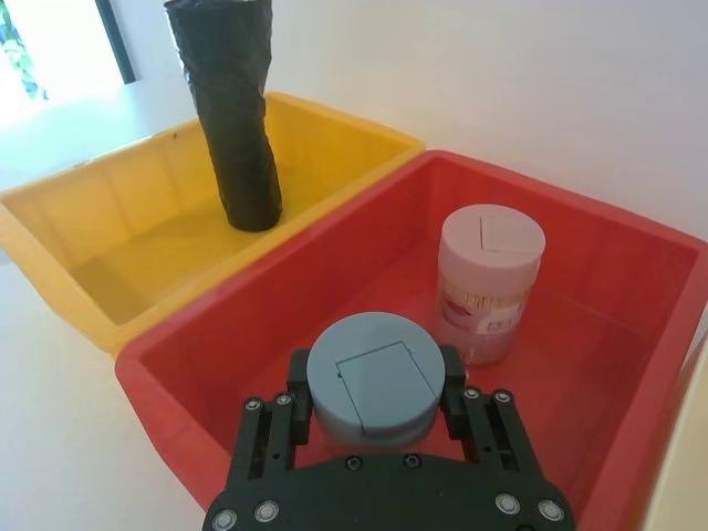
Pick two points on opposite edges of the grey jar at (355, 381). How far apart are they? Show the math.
Physical size ≈ 4.8 cm
Edge pixels: (308, 381), (444, 381)
Apparent size = 444 − 308 = 136 px
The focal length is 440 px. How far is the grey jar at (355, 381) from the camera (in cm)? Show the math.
Depth = focal length × physical size / apparent size = 440 × 4.8 / 136 = 15.5 cm
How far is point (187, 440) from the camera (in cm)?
15.3
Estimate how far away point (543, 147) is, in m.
0.33
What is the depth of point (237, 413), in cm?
23.3
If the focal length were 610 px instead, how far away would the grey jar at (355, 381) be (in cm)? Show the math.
Depth = focal length × physical size / apparent size = 610 × 4.8 / 136 = 21.5 cm
